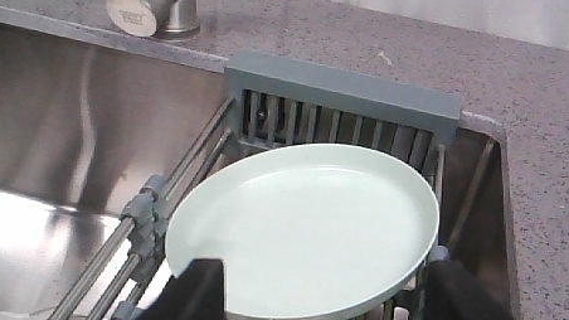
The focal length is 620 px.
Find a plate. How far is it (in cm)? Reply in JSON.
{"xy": [306, 232], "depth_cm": 43.8}
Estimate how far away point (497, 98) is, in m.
0.53
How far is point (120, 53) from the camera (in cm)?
52.8
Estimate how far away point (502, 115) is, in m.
0.51
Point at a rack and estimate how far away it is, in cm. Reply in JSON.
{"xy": [343, 98], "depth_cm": 50.1}
